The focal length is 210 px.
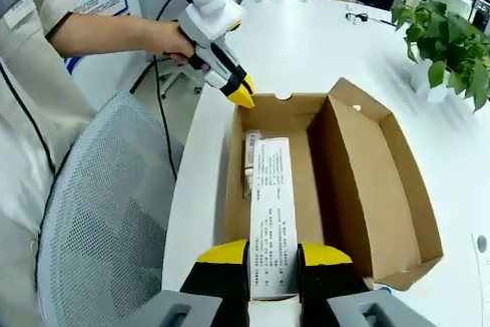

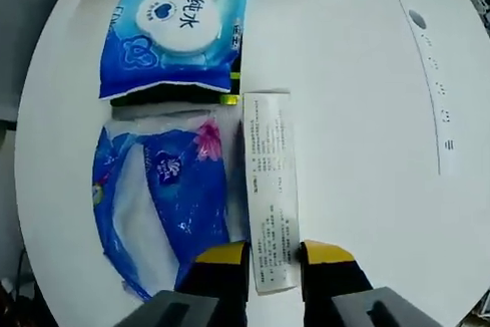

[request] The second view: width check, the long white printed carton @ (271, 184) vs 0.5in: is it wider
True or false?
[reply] True
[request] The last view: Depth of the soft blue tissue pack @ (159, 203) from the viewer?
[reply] ~4in
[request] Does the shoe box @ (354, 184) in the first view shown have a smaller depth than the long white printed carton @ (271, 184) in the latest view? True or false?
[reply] False
